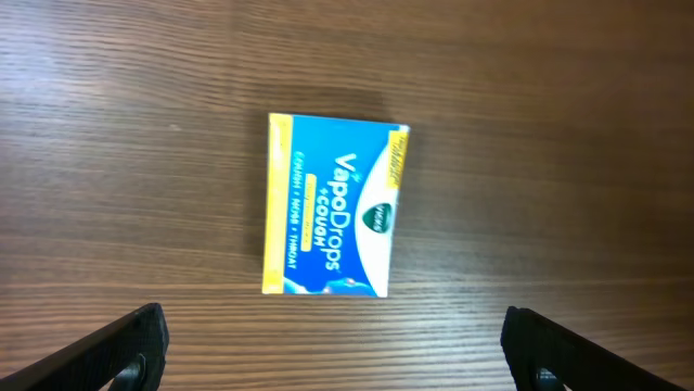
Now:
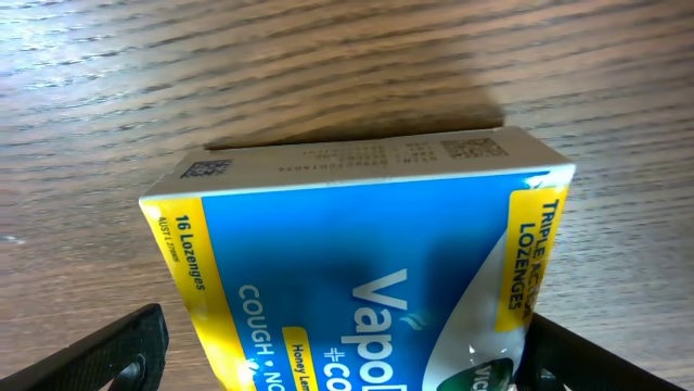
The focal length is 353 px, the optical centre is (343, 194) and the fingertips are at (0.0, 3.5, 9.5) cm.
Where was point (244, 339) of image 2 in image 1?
[290, 178]
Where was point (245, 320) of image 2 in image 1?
[293, 168]
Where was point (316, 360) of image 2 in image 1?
[316, 193]
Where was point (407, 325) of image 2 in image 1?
[353, 179]
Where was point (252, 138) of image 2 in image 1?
[305, 108]
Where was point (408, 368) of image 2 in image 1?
[351, 203]
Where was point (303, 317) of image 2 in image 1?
[316, 170]
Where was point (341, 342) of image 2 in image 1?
[327, 184]
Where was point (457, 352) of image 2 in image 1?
[370, 196]
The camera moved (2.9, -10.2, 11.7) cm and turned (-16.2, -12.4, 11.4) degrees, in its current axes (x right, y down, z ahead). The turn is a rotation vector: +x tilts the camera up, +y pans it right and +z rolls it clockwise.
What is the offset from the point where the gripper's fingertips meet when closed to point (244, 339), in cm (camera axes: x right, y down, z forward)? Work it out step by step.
In image 1: (290, 178)
Lens distortion: small
Without the rotation = (290, 178) rotated by (16.2, 12.4, -11.4) degrees = (354, 79)
Disparity in y = 79 − 339 = -260 px
Pixels from centre = 79 − 194 = -115 px
Depth = (focal length × move down − pixels from centre × move ahead) / disparity = (353 × (-10.2) − (-115) × 11.7) / (-260) = (-3600.6 − (-1345.5)) / (-260) = -2255.1 / (-260) = 8.7 cm
Right of the camera = (x − centre x) × depth / focal length = (244 − 343) × 8.7 / 353 = -2.4 cm
Down from the camera = (y − centre y) × depth / focal length = (339 − 194) × 8.7 / 353 = 3.6 cm
Offset = (right, down, depth) − fingertips = (-2.4, 3.6, 8.7) − (0.0, 3.5, 9.5) = (-2.4, 0.1, -0.8) cm
Between the fingers? maybe
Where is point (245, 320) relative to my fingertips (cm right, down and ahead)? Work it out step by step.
In image 1: (293, 168)
Lens distortion: small
Without the rotation = (293, 168) rotated by (16.2, 12.4, -11.4) degrees = (354, 67)
Disparity in y = 67 − 320 = -253 px
Pixels from centre = 67 − 194 = -127 px
Depth = (focal length × move down − pixels from centre × move ahead) / disparity = (353 × (-10.2) − (-127) × 11.7) / (-253) = (-3600.6 − (-1485.9)) / (-253) = -2114.7 / (-253) = 8.4 cm
Right of the camera = (x − centre x) × depth / focal length = (245 − 343) × 8.4 / 353 = -2.3 cm
Down from the camera = (y − centre y) × depth / focal length = (320 − 194) × 8.4 / 353 = 3.0 cm
Offset = (right, down, depth) − fingertips = (-2.3, 3.0, 8.4) − (0.0, 3.5, 9.5) = (-2.3, -0.5, -1.1) cm
Between the fingers? maybe
